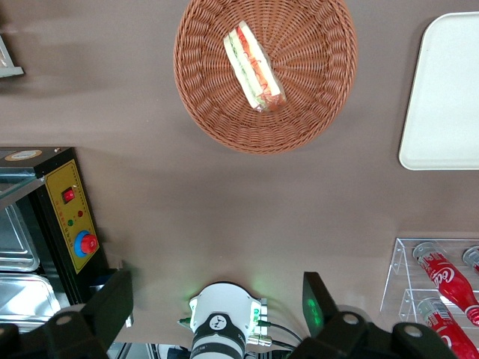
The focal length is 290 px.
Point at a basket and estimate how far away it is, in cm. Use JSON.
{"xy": [224, 126], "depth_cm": 53.9}
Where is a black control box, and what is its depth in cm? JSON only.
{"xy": [72, 217], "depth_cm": 60.6}
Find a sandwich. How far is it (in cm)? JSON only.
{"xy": [253, 65], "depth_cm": 42.9}
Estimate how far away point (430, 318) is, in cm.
57.3
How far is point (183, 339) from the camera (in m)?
0.854
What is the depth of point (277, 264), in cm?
70.4
